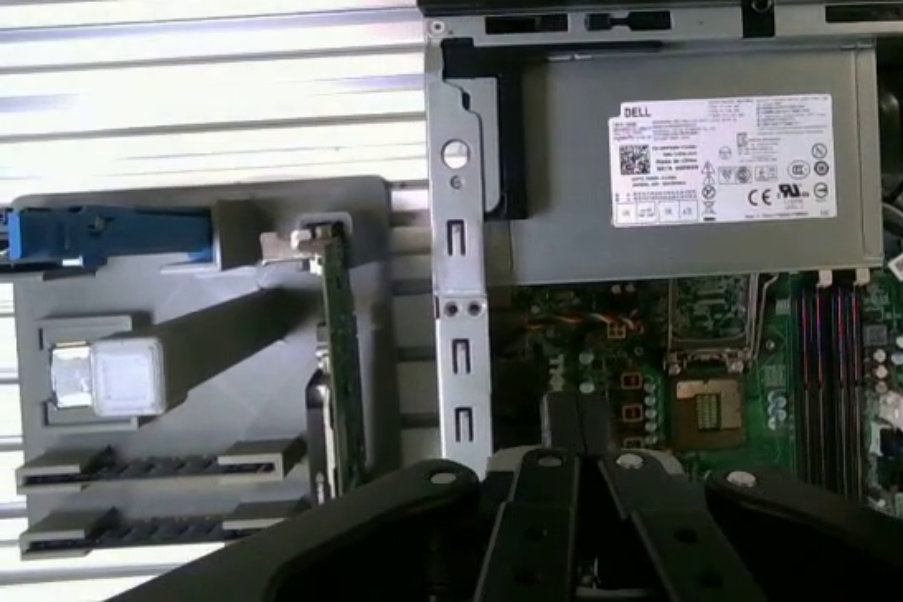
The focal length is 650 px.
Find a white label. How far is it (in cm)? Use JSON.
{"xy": [723, 164], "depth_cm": 22.3}
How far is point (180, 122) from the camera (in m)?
0.376
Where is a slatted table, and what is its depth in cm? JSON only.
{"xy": [198, 56], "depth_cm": 37.6}
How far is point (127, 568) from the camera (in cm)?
37.9
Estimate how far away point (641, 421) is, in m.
0.363
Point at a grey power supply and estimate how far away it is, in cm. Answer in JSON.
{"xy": [560, 223], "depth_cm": 22.2}
